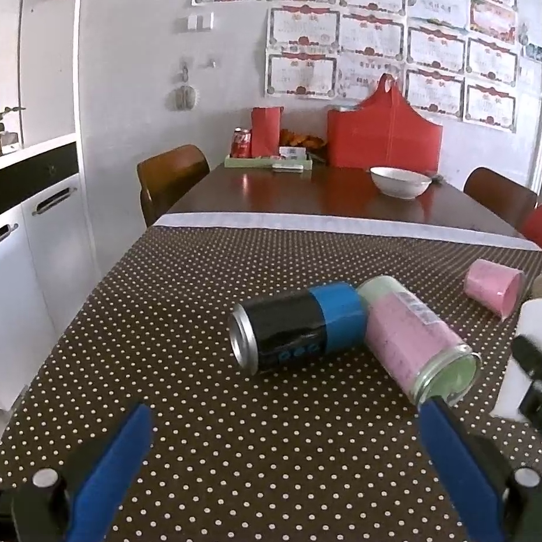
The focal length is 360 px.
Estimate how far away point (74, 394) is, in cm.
27.9
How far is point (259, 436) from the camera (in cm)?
26.4
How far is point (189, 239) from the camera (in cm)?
58.3
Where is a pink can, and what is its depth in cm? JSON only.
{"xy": [415, 341], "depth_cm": 27.6}
